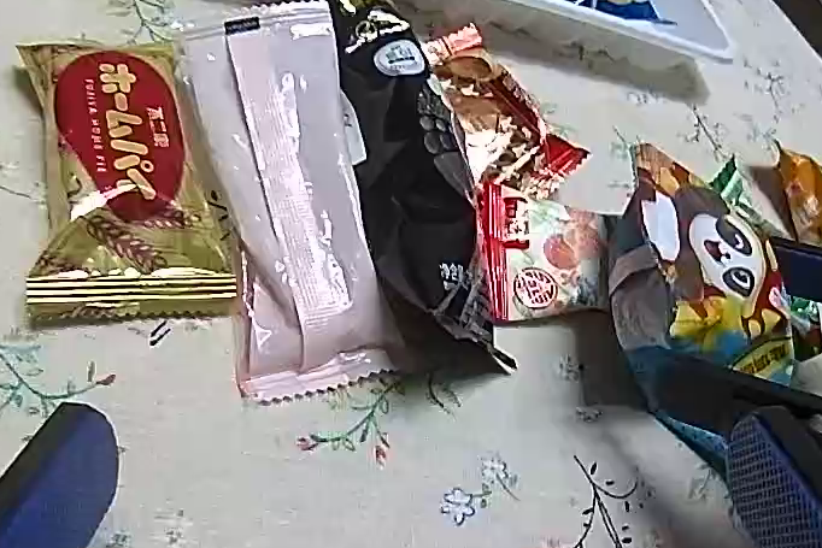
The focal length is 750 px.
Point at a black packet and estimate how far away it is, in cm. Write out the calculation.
Position in the image: (414, 176)
Opposite edges: (363, 158), (458, 134)
Apparent size = √((458 − 363)² + (158 − 134)²) = 98 px
Physical size ≈ 2.9 cm
Distance = focal length × physical size ÷ apparent size = 750 × 2.9 ÷ 98 = 22.2 cm
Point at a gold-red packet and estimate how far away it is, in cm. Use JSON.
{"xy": [139, 241], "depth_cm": 18.8}
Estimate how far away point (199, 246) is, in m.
0.196
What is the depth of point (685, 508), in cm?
22.3
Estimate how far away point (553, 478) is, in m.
0.211
